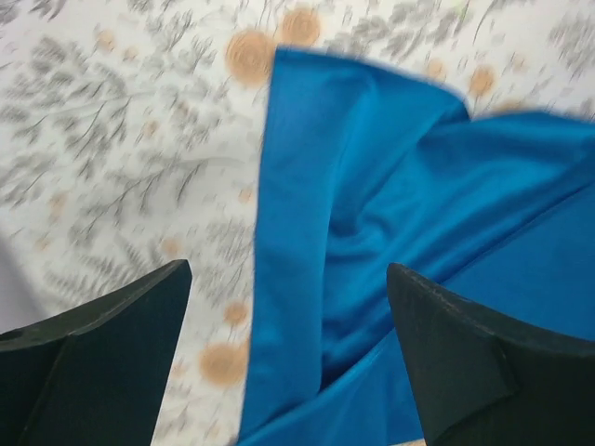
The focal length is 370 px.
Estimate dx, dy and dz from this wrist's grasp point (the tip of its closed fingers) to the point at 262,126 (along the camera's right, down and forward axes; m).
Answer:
(-0.020, -0.095, 0.132)

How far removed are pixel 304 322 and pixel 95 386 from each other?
25.8 cm

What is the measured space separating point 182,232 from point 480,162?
0.809ft

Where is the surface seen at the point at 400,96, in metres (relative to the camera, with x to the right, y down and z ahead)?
(0.082, -0.098, 0.272)

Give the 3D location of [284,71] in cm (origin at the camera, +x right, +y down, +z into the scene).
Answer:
(-0.4, -11.5, 27.0)

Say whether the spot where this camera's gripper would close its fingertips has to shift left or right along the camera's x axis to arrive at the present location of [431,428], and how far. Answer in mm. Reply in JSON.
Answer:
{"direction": "right", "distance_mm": 41}

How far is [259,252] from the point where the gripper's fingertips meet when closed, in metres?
0.16

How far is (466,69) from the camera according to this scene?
27.2cm

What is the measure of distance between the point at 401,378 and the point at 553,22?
0.32m

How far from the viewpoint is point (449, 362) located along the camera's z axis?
0.09 m

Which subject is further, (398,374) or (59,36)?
(398,374)

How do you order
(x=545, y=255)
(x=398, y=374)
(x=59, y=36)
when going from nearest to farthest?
(x=59, y=36), (x=545, y=255), (x=398, y=374)

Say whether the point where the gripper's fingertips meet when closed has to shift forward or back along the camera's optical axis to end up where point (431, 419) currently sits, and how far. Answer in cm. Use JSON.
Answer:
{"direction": "back", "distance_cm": 4.7}

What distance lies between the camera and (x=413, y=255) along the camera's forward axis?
308 mm

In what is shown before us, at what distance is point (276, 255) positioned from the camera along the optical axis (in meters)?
0.31

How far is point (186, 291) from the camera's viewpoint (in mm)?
148

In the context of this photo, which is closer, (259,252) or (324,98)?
(324,98)

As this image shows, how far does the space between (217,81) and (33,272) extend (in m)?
0.23

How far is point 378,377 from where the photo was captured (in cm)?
34.1

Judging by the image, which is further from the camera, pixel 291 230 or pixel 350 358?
pixel 350 358

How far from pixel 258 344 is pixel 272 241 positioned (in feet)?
0.33

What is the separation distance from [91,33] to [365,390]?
376mm

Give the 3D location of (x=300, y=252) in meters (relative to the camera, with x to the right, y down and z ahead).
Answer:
(0.009, 0.022, 0.305)

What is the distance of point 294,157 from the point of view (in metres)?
0.28

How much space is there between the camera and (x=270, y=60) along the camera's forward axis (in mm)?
269

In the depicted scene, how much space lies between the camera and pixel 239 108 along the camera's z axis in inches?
10.92

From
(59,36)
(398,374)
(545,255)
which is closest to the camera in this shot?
(59,36)
